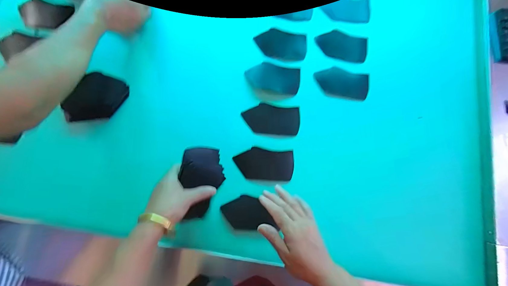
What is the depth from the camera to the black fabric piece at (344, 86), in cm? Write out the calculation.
Opposite edges: (313, 77), (368, 89)
Physical span across the line of sight: about 13.6 cm
Span in the image = sqrt((368 - 313)^2 + (89 - 77)^2) = 56 px
Focal length: about 240 px
Distance from the camera = focal length * physical span / span in the image = 240 * 13.6 / 56 = 58.3 cm
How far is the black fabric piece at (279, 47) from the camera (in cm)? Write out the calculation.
Opposite edges: (253, 39), (306, 50)
Physical span across the line of sight: about 13.3 cm
Span in the image = sqrt((306 - 253)^2 + (50 - 39)^2) = 54 px
Distance from the camera = focal length * physical span / span in the image = 240 * 13.3 / 54 = 59.1 cm
